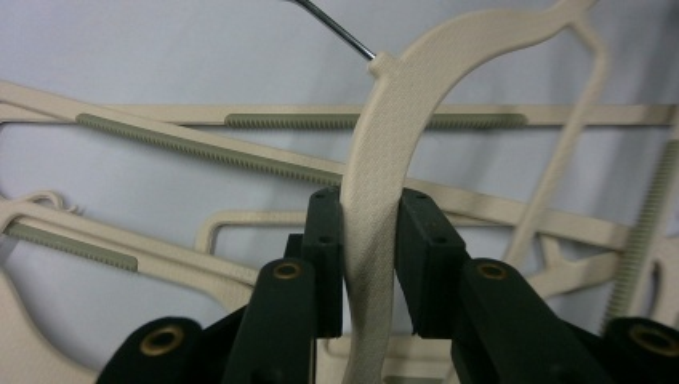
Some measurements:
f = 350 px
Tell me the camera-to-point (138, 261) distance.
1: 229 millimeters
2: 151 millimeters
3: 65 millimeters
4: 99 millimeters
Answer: 2: 151 millimeters
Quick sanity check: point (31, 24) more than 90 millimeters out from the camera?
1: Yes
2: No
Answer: 1: Yes
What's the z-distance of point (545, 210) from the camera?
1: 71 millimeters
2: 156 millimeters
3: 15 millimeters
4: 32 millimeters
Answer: 2: 156 millimeters
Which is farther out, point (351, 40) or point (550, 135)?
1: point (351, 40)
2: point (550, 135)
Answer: 1: point (351, 40)
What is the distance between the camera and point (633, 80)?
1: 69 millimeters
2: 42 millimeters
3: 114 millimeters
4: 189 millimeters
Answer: 4: 189 millimeters
